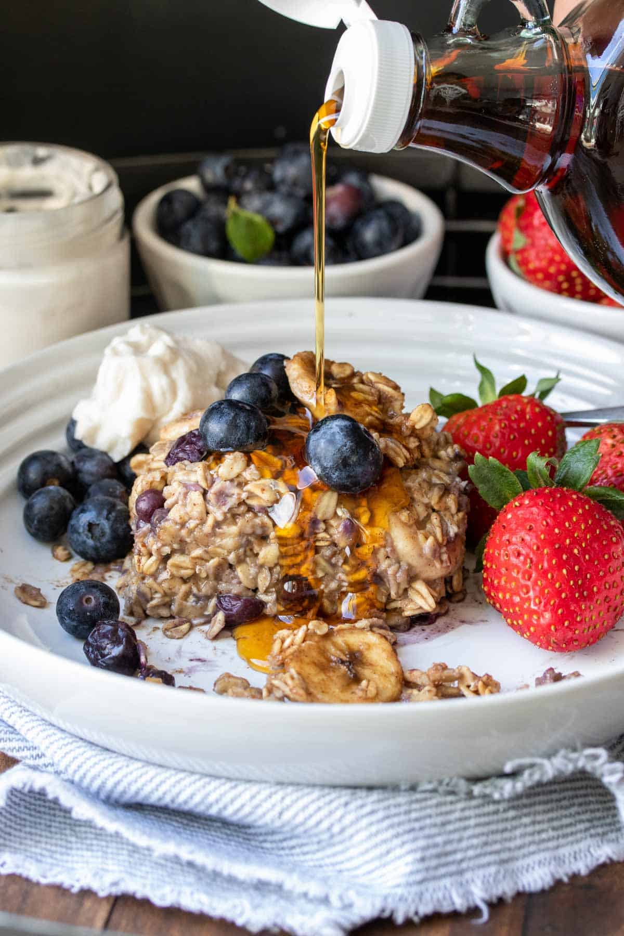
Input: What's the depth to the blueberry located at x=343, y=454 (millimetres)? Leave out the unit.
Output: 399
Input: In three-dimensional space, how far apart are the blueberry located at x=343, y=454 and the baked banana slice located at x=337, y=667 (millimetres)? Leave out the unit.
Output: 52
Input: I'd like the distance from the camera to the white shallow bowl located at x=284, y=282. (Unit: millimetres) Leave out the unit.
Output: 549
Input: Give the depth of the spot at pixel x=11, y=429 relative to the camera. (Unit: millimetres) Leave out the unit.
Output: 486
